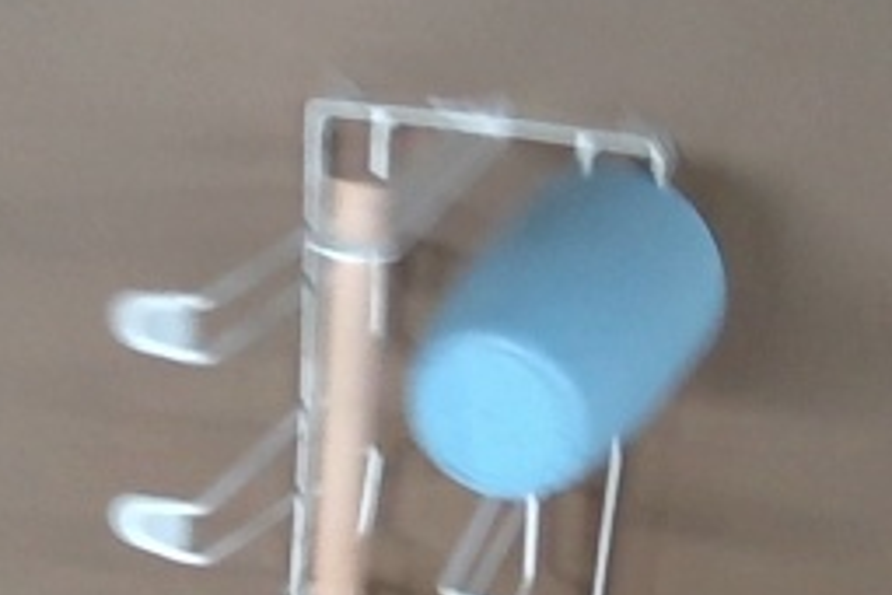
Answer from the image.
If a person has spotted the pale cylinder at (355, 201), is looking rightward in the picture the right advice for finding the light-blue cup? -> Yes
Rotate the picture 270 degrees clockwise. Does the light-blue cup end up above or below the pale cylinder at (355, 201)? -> Above
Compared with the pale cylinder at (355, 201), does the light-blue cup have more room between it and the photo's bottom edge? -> No
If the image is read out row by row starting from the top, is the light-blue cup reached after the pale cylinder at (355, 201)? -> Yes
